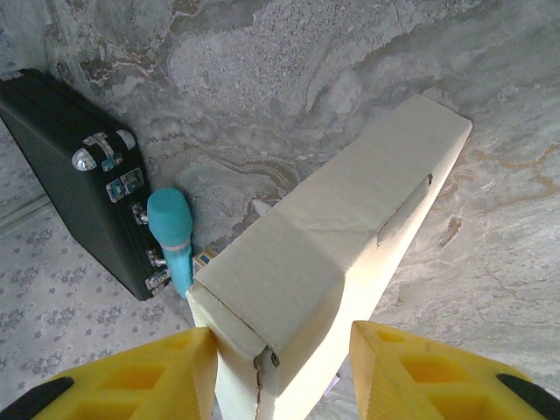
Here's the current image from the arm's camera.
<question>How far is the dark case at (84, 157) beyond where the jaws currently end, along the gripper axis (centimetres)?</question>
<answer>24.5 cm.</answer>
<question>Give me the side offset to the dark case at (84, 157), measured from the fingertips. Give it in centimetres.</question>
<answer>Left: 18.7 cm.</answer>
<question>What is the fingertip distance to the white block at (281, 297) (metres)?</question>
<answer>0.017 m.</answer>
